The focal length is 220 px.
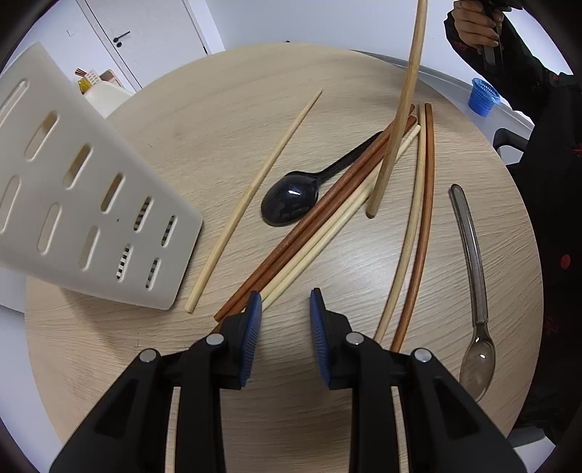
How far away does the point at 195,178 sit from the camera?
7.02 inches

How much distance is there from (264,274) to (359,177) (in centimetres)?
9.1

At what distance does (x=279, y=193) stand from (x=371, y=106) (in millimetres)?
142

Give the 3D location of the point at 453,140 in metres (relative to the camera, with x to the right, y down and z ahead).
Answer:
(0.157, -0.099, 0.151)

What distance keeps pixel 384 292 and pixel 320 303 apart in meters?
0.043

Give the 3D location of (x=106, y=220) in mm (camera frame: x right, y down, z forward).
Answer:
(-82, -11, 76)

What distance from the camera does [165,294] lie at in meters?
0.123

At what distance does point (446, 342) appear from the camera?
0.334ft

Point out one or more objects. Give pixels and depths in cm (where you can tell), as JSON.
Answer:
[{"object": "pale chopstick", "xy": [400, 120]}, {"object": "round tabletop", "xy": [327, 73], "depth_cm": 21.4}]

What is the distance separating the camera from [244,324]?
0.317ft

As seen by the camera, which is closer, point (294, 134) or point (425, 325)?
point (425, 325)

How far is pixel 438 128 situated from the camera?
158 millimetres

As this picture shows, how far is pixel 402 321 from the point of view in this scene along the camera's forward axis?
0.110m

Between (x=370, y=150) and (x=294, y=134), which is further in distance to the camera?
(x=294, y=134)

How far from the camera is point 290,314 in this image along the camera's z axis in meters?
0.126

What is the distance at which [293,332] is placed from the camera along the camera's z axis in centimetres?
12.2

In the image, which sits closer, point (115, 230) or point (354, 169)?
point (115, 230)

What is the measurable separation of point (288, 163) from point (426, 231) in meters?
0.112
